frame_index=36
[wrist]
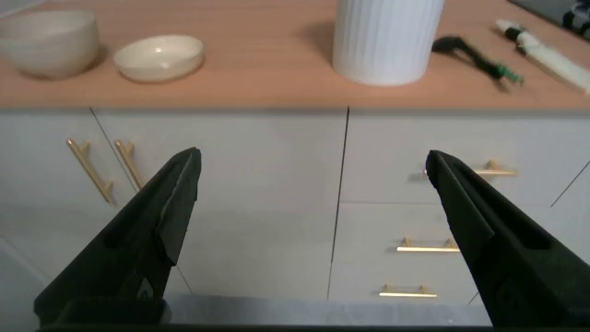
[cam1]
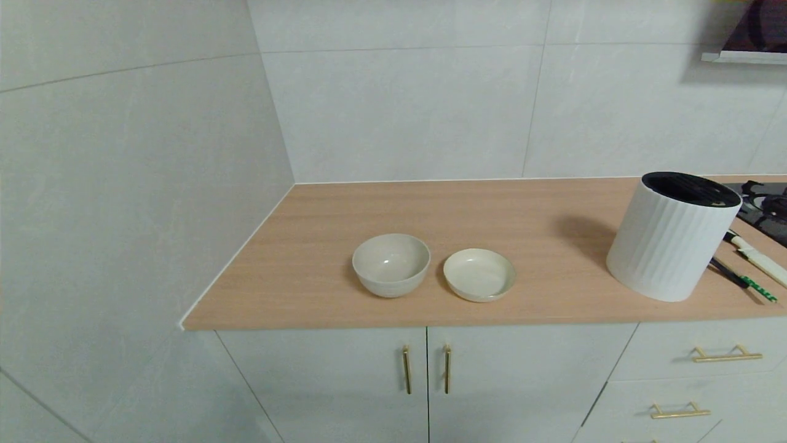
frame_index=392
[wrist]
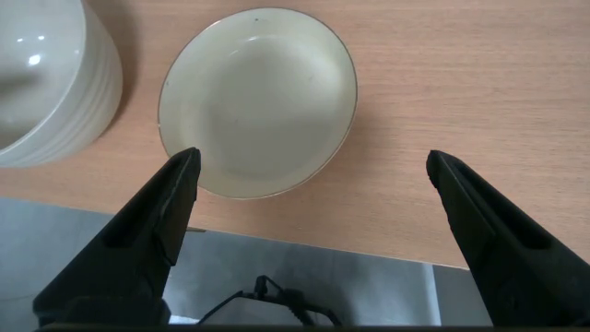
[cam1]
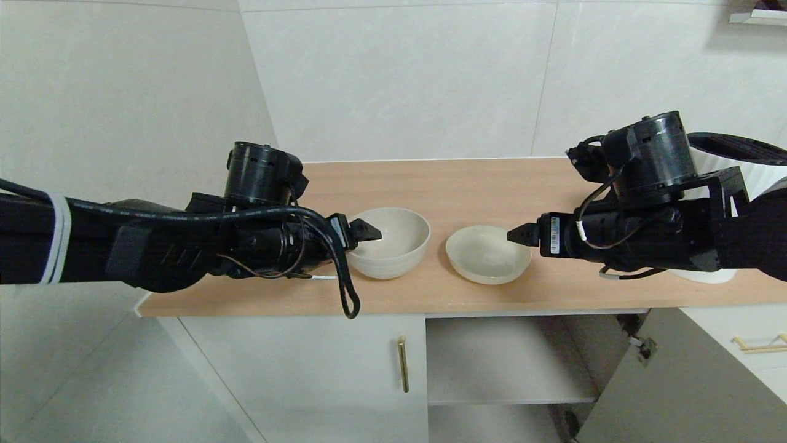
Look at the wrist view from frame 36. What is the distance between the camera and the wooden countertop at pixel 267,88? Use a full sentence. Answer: From where the picture was taken, the wooden countertop at pixel 267,88 is about 0.415 m away.
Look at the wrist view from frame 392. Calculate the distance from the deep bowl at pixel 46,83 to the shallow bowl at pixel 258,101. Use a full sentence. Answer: A straight line from the deep bowl at pixel 46,83 to the shallow bowl at pixel 258,101 would be 0.200 m long.
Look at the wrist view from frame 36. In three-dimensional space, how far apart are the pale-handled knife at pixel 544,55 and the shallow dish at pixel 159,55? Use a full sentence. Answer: The pale-handled knife at pixel 544,55 and the shallow dish at pixel 159,55 sit about 0.613 m from each other.
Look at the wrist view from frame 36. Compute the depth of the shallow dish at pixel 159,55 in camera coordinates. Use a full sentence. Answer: In camera coordinates, the shallow dish at pixel 159,55 has a depth of 0.499 m.
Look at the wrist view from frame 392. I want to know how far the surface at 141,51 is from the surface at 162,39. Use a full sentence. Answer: The straight-line distance between the surface at 141,51 and the surface at 162,39 is 0.024 m.
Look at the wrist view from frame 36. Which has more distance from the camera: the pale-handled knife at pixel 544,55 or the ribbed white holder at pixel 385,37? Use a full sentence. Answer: Comparing the pale-handled knife at pixel 544,55 and the ribbed white holder at pixel 385,37, the more distant object is the pale-handled knife.
